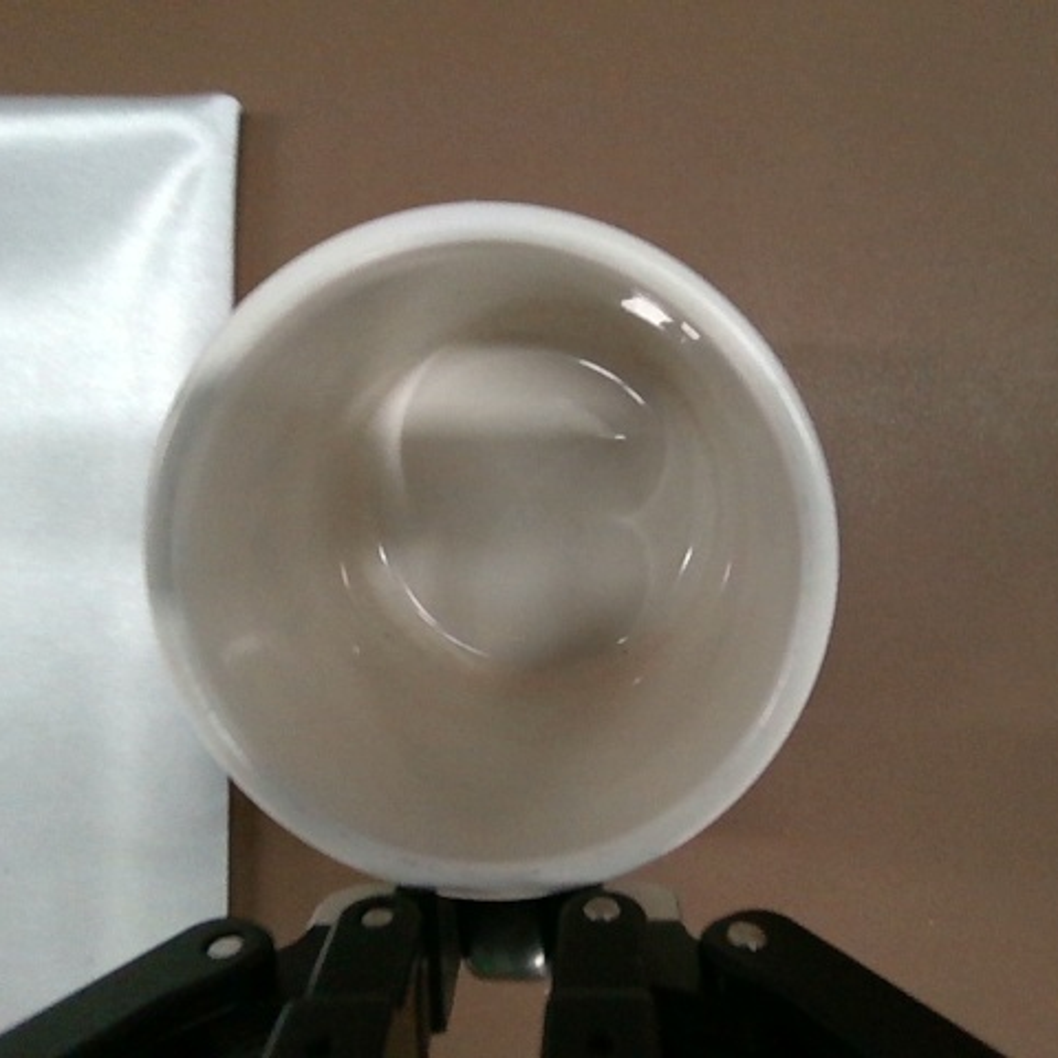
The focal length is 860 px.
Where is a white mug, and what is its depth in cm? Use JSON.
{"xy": [490, 538], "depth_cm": 19.3}
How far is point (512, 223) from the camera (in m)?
0.14
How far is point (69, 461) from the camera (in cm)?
20.9
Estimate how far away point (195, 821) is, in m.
0.22
